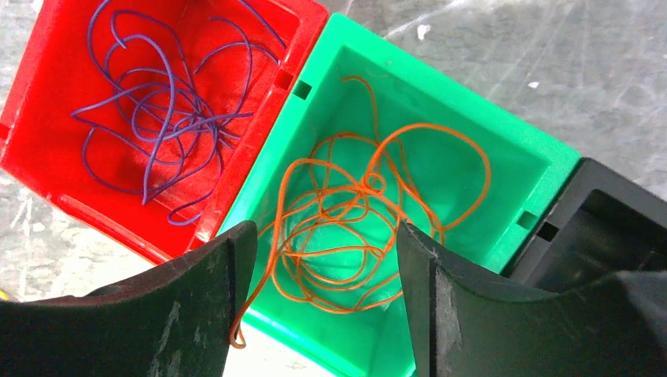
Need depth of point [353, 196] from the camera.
It's 227 millimetres away.
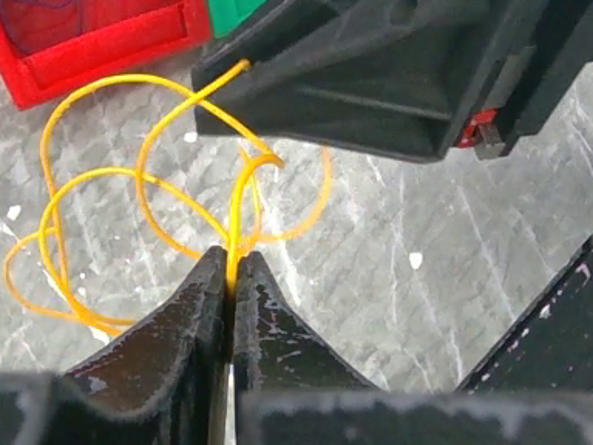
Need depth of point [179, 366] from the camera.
It's 81 millimetres away.
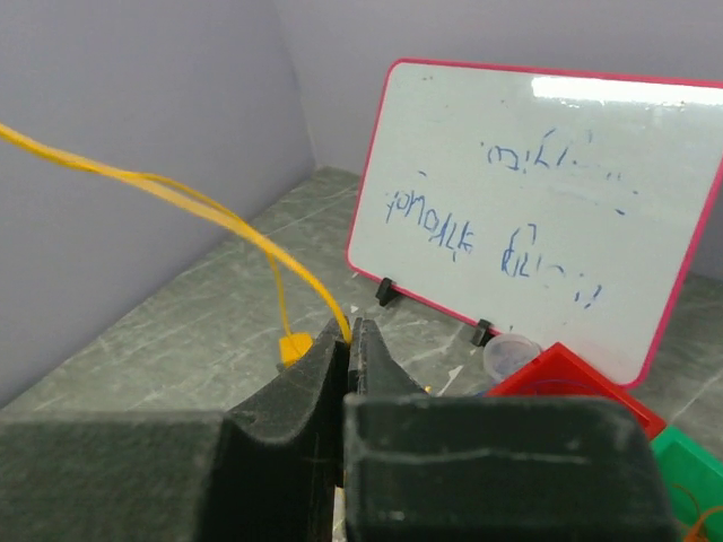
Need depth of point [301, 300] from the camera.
It's 727 millimetres away.
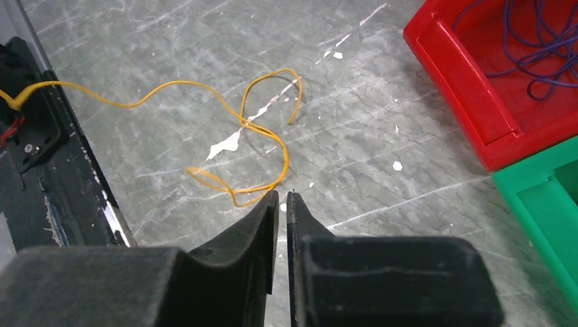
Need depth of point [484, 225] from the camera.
It's 201 millimetres away.
